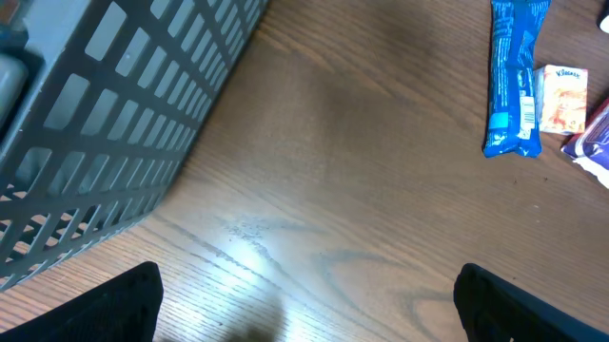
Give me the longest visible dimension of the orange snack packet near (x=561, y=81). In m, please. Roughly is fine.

approximately 0.08 meters

